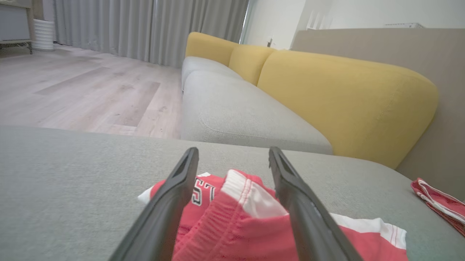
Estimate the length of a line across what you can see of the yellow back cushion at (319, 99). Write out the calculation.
Actual size ≈ 112.6 cm
Endpoints: (257, 84), (427, 125)
Apparent size = √((427 - 257)² + (125 - 84)²) = 175 px
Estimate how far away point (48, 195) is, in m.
0.178
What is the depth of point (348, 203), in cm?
28.7
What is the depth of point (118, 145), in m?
0.293
